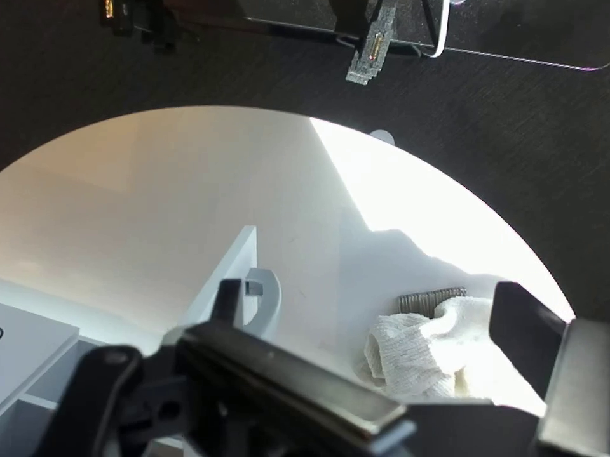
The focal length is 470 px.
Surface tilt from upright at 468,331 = 57 degrees
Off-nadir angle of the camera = 16 degrees
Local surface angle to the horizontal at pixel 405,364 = 16 degrees
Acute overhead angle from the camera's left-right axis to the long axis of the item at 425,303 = 11 degrees
